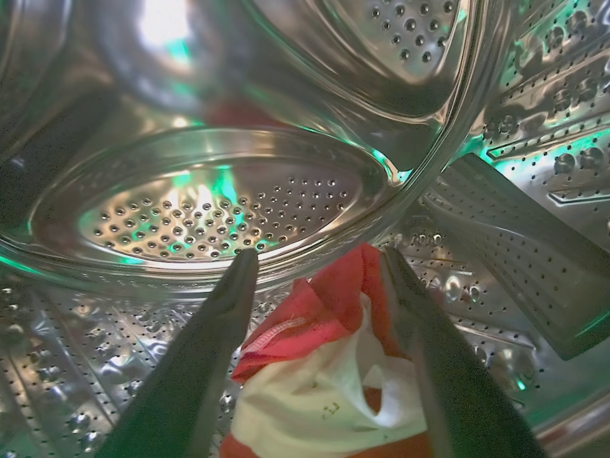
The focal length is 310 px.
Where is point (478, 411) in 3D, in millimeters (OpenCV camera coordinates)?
(32, 34, 56)

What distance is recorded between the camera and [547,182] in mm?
178

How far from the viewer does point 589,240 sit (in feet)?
0.495

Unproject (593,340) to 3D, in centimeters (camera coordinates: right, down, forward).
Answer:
(14.0, 5.5, 13.9)

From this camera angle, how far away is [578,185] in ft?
0.529

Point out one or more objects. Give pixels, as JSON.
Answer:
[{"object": "washer drum", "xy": [210, 210]}]

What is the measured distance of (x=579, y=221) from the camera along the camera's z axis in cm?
15.9

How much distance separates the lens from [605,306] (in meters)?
0.134

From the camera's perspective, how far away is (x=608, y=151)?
0.479 ft

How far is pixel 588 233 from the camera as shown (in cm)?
15.3

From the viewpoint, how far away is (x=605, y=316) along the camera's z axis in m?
0.135
